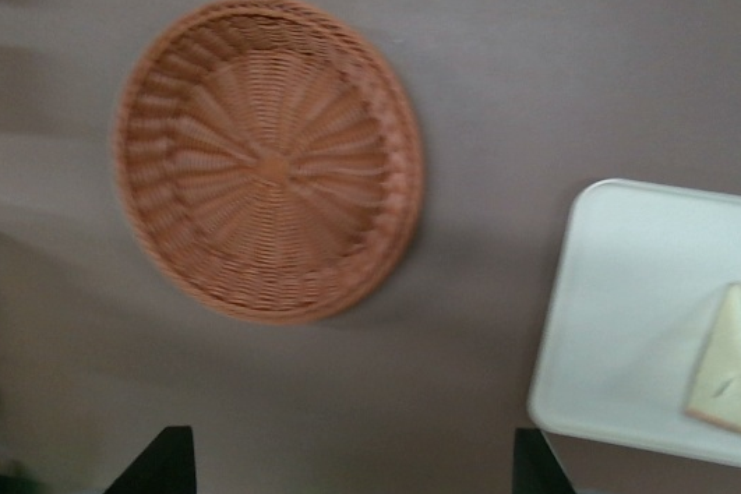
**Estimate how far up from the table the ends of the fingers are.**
38.6cm

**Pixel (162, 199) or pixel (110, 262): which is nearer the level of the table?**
pixel (110, 262)

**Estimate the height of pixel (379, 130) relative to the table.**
1.8cm

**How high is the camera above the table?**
52.8cm

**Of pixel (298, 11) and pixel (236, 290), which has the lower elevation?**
pixel (236, 290)

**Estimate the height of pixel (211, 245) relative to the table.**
1.6cm

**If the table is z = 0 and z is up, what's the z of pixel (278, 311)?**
5.1cm

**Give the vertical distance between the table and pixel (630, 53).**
0.0cm

